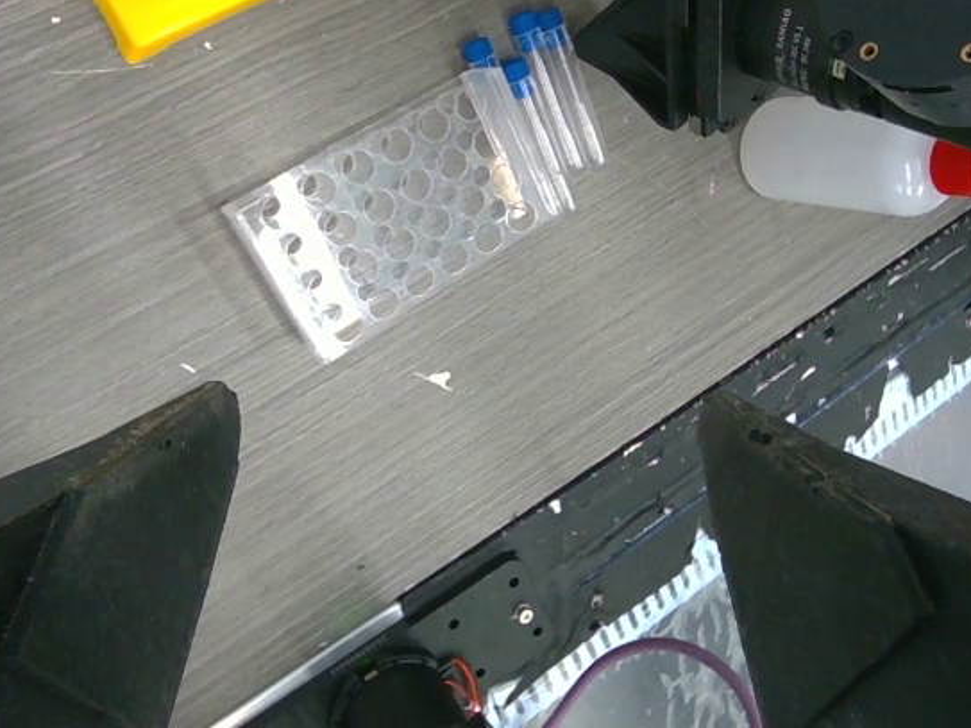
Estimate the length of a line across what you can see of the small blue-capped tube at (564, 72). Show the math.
Actual span ≈ 8.2 cm
Opposite edges: (543, 11), (597, 165)
Span in pixels = √((597 − 543)² + (165 − 11)²) = 163 px
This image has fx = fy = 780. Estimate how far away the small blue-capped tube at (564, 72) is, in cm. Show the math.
Distance = focal length × actual span ÷ span in pixels = 780 × 8.2 ÷ 163 = 39.2 cm
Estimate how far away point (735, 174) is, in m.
0.45
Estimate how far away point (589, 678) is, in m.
0.47
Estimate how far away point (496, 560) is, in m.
0.43
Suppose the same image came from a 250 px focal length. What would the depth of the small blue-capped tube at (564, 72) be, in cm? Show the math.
Distance = focal length × actual span ÷ span in pixels = 250 × 8.2 ÷ 163 = 12.6 cm
